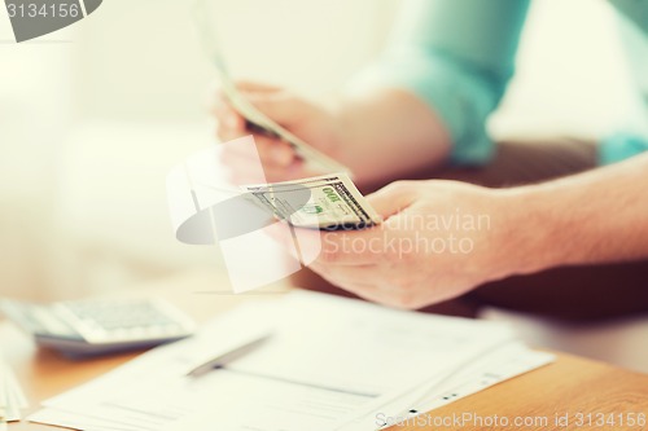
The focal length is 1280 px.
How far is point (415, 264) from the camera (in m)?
0.88
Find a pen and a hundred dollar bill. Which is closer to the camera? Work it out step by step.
Pen: at (228, 356), depth ≈ 95.4 cm
Hundred dollar bill: at (316, 202), depth ≈ 82.7 cm
Compare the depths: 82.7 < 95.4
Closer: hundred dollar bill
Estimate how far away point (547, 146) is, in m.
1.30
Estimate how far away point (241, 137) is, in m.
1.08
